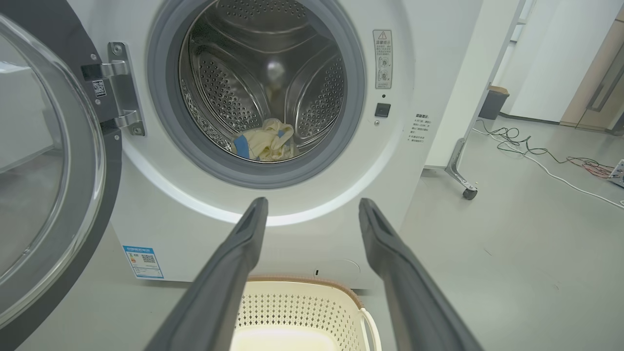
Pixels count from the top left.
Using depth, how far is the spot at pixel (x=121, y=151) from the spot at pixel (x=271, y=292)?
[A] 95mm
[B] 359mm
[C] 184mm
B
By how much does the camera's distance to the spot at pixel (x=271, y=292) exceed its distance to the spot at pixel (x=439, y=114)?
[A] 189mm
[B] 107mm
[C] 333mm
B
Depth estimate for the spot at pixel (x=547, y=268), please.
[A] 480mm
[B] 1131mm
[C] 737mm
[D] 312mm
C
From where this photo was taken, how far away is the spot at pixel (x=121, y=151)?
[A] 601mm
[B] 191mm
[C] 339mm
C
